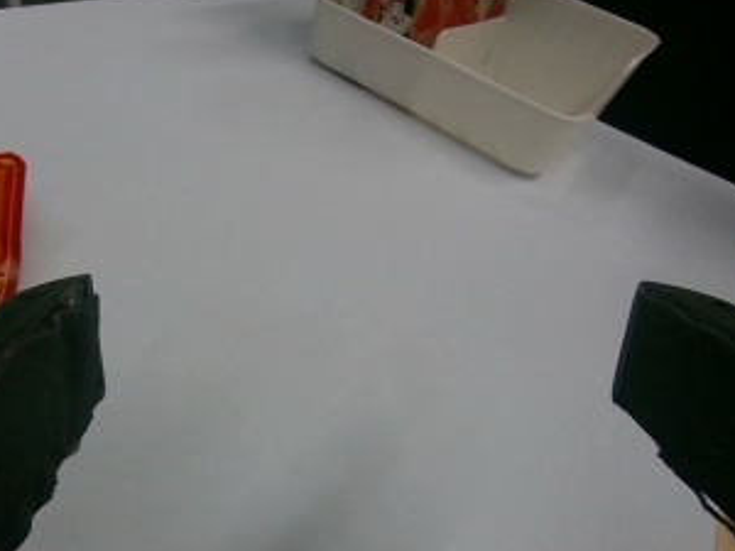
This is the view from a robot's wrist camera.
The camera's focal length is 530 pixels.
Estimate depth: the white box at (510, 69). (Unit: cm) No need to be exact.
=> 47 centimeters
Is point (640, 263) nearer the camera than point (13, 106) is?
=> no
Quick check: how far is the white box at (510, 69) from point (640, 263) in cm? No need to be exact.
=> 21 centimeters
